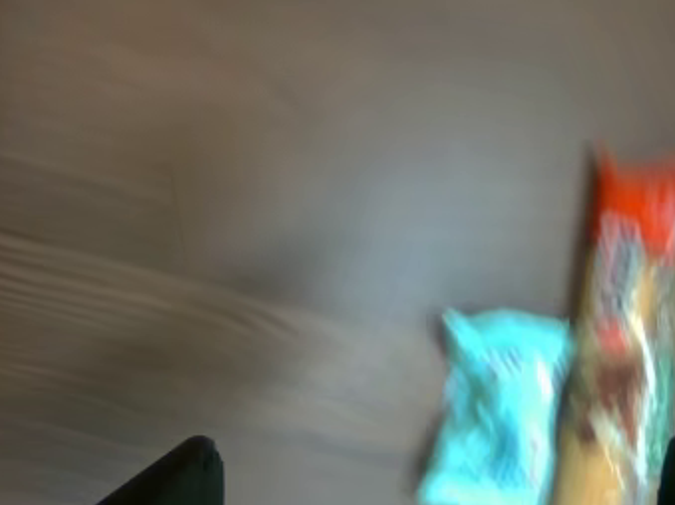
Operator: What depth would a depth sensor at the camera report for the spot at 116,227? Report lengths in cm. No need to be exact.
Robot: approx. 38 centimeters
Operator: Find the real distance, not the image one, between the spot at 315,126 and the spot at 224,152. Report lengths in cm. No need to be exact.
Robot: approx. 5 centimeters
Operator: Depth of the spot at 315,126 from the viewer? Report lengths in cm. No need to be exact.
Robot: approx. 39 centimeters
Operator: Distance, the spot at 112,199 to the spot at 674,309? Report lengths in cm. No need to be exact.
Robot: approx. 33 centimeters
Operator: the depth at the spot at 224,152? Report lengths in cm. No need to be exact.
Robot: approx. 39 centimeters
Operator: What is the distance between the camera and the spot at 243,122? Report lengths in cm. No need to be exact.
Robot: approx. 39 centimeters
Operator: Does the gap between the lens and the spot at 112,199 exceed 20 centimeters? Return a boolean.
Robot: true
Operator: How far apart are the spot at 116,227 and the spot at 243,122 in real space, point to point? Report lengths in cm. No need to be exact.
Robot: approx. 9 centimeters
